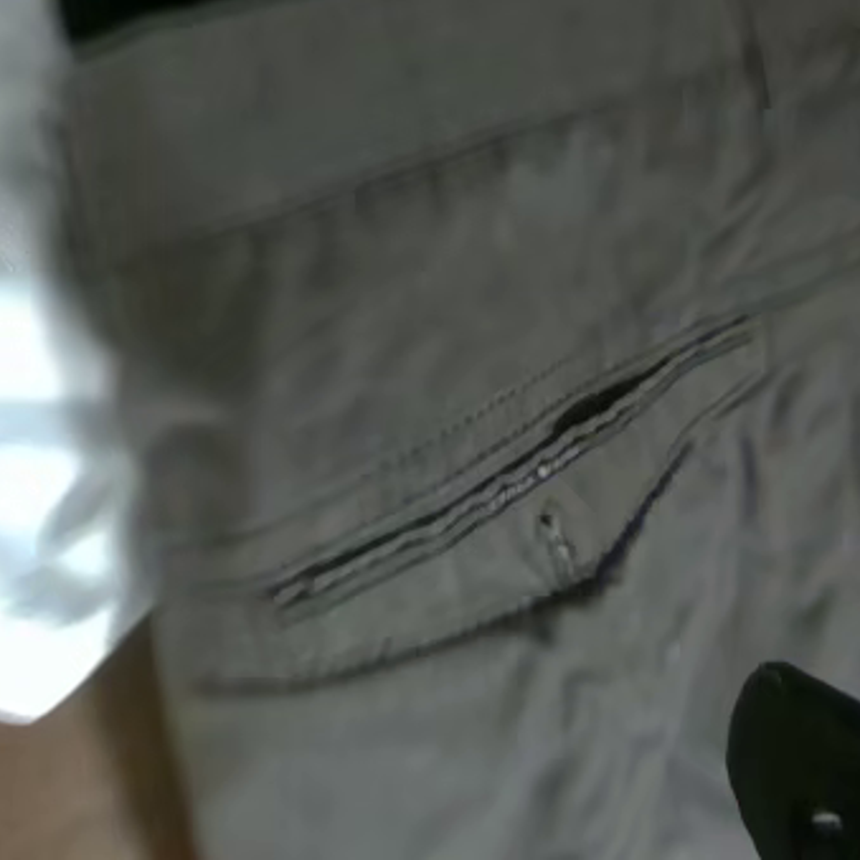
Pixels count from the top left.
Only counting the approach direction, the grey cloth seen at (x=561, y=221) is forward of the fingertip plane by 10.4 cm.
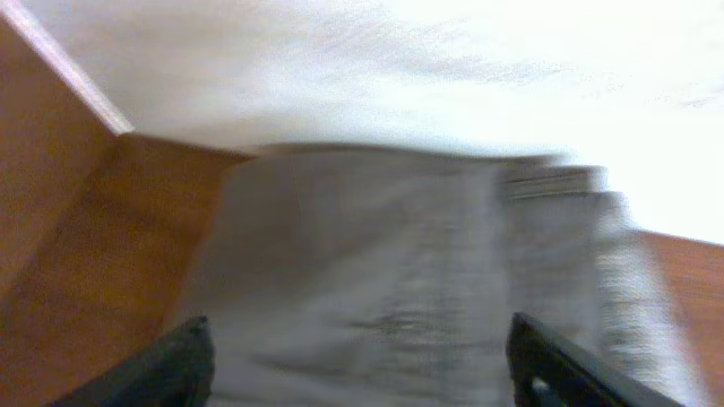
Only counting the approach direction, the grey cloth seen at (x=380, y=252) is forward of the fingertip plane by 14.8 cm.
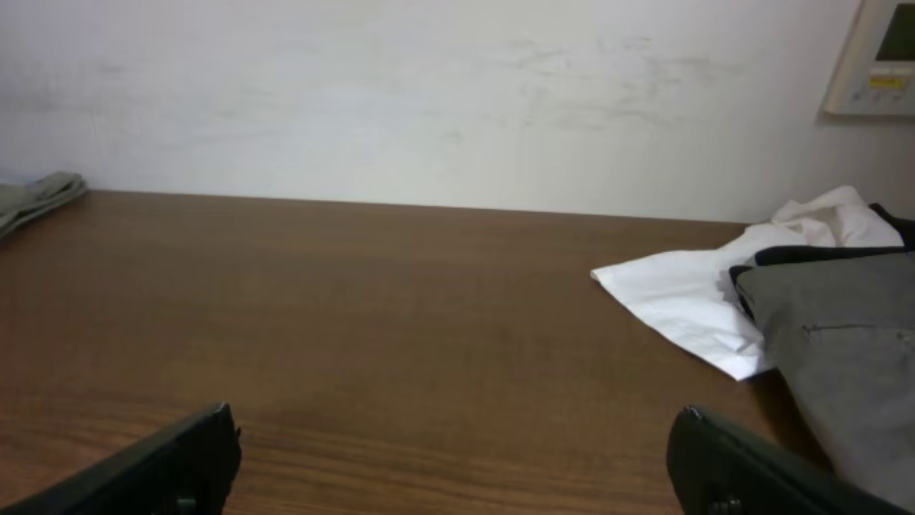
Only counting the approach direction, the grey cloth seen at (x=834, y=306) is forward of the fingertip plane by 23.4 cm.
